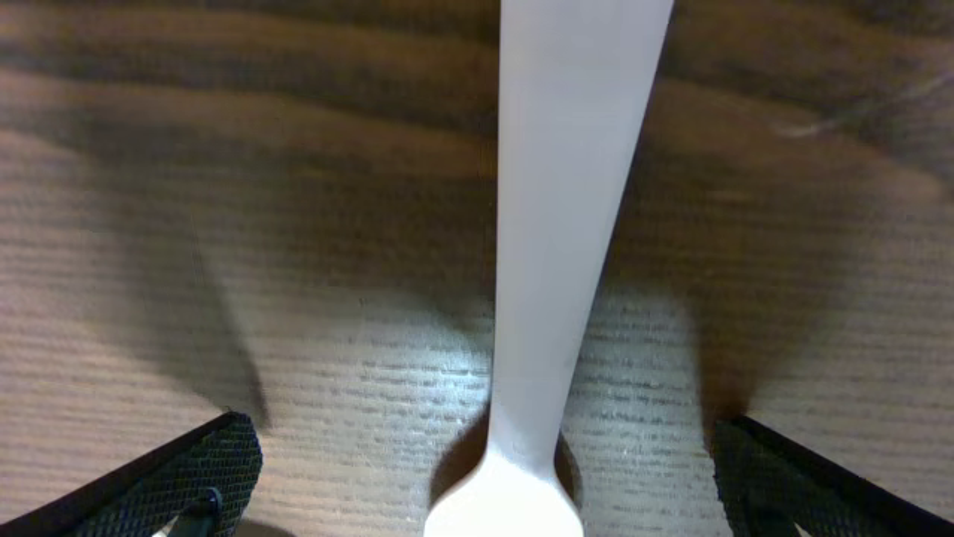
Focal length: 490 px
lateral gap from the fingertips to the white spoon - 1.5 cm right
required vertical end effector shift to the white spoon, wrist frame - 7.1 cm up
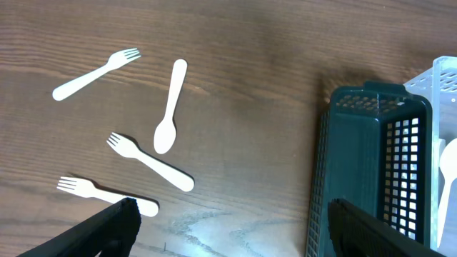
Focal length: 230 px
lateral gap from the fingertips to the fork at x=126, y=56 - 17.9 cm left
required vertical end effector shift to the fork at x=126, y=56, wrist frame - 1.0 cm up
